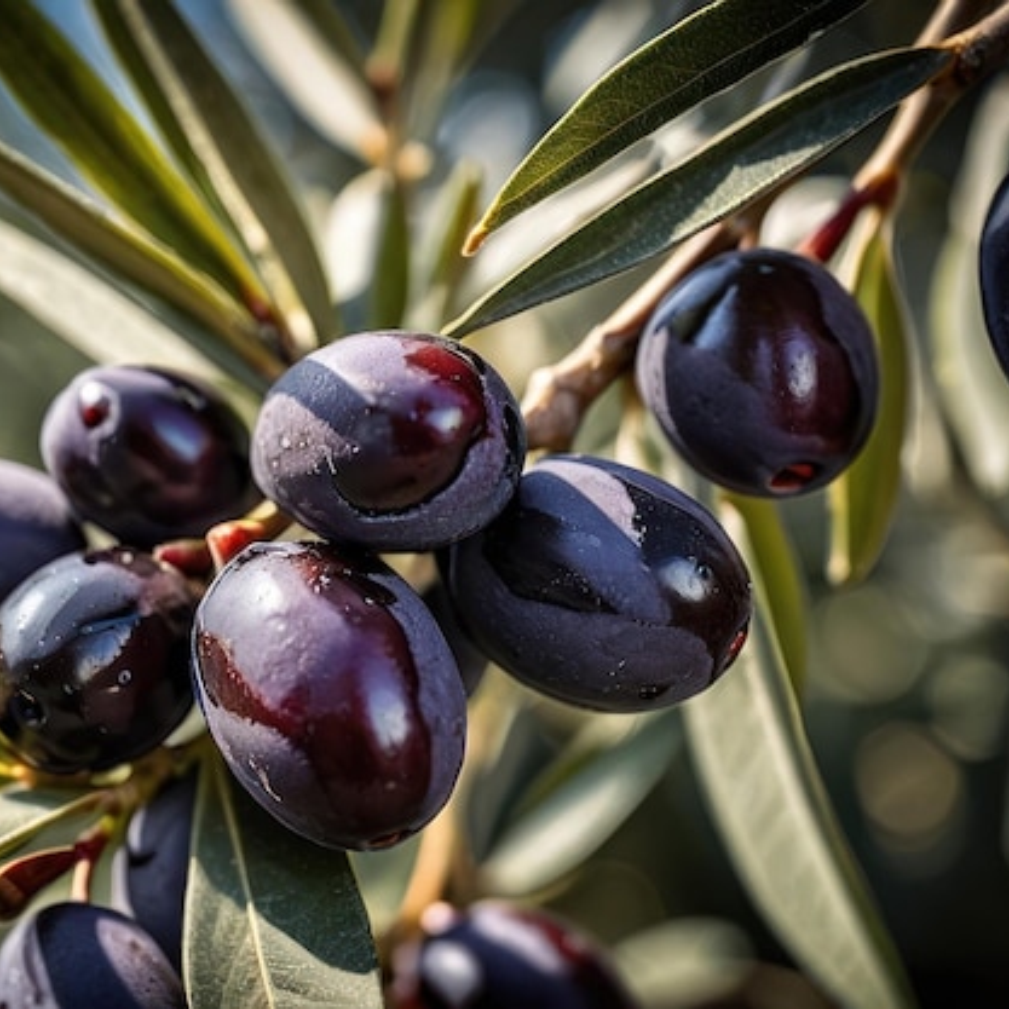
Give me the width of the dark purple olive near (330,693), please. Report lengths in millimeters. 18
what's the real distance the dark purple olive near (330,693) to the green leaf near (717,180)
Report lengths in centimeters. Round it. 5
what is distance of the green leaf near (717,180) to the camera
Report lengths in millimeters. 150
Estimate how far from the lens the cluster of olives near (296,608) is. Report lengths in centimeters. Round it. 14
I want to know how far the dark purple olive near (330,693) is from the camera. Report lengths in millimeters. 142
